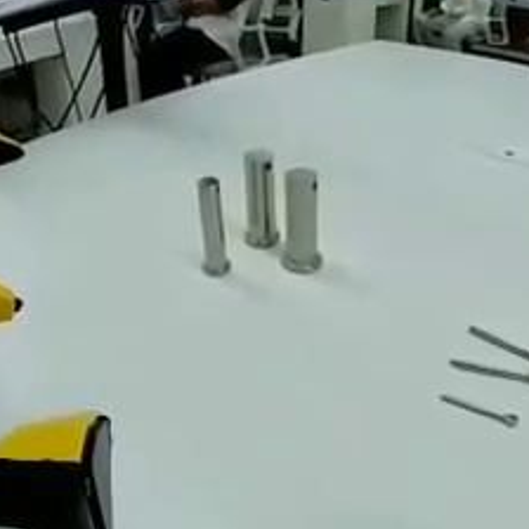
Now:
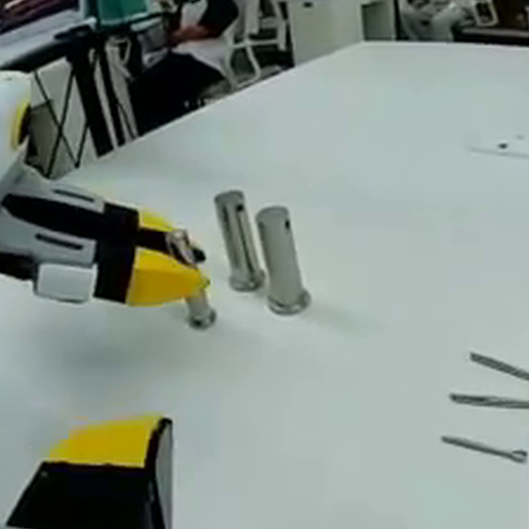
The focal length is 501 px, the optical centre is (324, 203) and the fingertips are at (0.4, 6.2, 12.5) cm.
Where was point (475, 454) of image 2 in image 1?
[469, 413]
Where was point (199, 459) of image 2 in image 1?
[204, 394]
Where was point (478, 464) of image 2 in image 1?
[471, 422]
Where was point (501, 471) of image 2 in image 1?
[493, 431]
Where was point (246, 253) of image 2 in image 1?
[266, 211]
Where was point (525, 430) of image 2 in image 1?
[517, 400]
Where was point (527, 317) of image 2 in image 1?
[524, 303]
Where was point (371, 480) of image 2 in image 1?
[373, 426]
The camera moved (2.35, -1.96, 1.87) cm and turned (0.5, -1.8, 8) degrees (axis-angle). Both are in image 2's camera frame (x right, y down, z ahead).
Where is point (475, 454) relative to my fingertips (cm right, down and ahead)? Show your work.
In image 1: (469, 413)
Lens distortion: too large to triangulate
Estimated depth ≈ 19.6 cm
Right of the camera ≈ 6.7 cm
Down from the camera ≈ 11.2 cm
From the fingertips = (right, down, depth) − fingertips = (6.7, 11.2, 19.6) − (0.4, 6.2, 12.5) = (6.3, 5.0, 7.1) cm
Would the fingertips close on that exact spot? no
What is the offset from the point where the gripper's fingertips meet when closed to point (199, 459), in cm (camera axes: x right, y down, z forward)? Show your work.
In image 1: (204, 394)
Lens distortion: too large to triangulate
Estimated depth ≈ 20.9 cm
Right of the camera ≈ -5.9 cm
Down from the camera ≈ 12.1 cm
From the fingertips = (right, down, depth) − fingertips = (-5.9, 12.1, 20.9) − (0.4, 6.2, 12.5) = (-6.3, 5.9, 8.4) cm
Would the fingertips close on that exact spot? no
